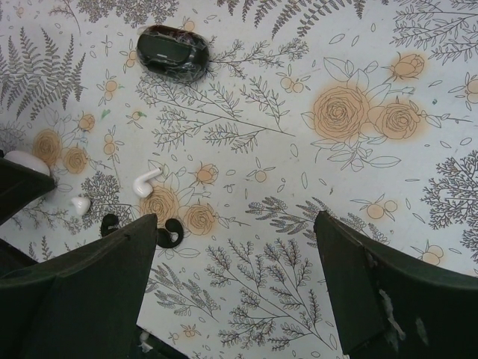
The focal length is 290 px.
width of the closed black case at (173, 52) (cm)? 3.8 centimeters
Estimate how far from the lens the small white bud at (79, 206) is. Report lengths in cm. 27.5 centimeters
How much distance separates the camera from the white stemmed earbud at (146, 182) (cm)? 26.0 centimeters
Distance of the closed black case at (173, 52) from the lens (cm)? 23.6 centimeters
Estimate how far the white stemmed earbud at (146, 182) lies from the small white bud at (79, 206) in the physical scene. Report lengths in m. 0.073 meters
